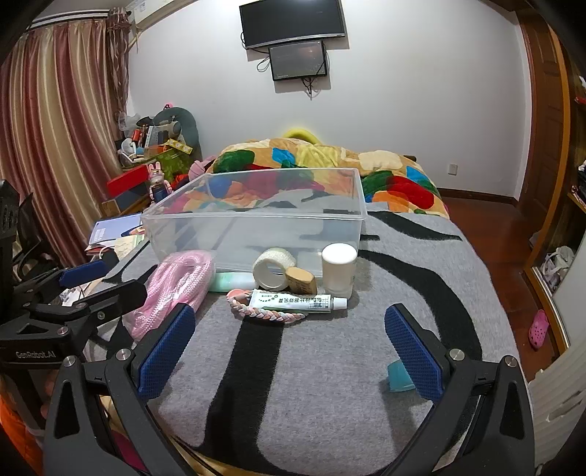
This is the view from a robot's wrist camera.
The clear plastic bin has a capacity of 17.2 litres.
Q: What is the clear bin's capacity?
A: The clear bin's capacity is 17.2 litres.
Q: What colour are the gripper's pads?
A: Blue.
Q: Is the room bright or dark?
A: The room is brightly and fairly evenly lit.
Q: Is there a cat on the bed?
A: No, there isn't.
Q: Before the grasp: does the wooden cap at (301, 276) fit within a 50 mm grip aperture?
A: Yes
